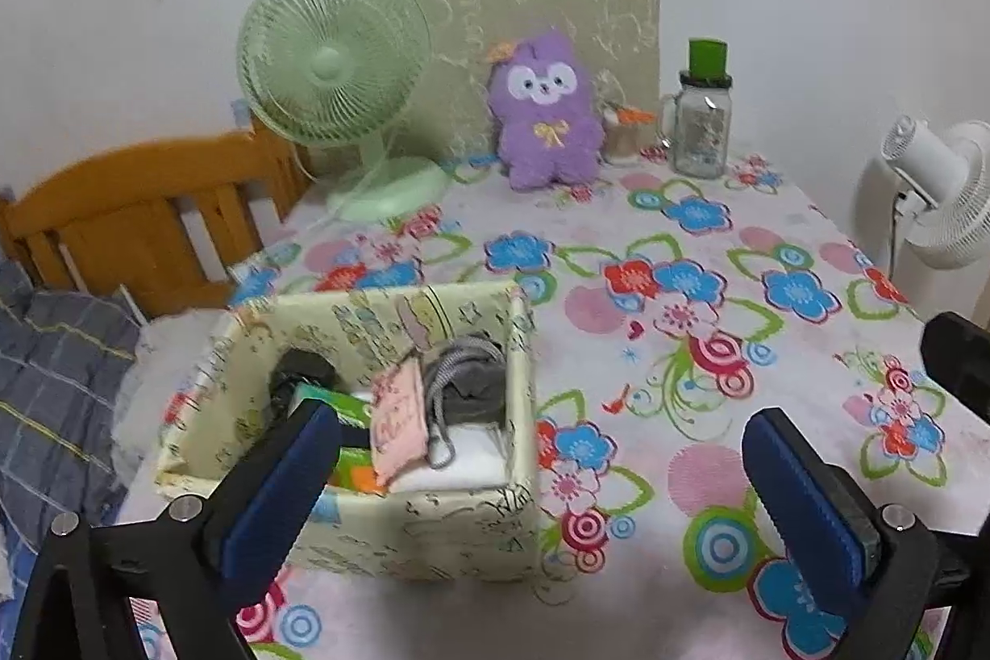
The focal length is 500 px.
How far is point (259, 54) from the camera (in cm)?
43.3
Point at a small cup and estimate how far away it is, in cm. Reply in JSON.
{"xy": [622, 136], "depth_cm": 67.0}
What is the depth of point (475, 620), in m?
0.214
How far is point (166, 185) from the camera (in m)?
0.679
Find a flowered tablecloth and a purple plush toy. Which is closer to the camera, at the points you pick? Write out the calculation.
Flowered tablecloth: pixel (695, 346), depth: about 38.1 cm
Purple plush toy: pixel (546, 116), depth: about 61.0 cm
Comparison: 38.1 < 61.0
Closer: flowered tablecloth
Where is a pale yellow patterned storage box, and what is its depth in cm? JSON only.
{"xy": [421, 532], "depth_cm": 18.8}
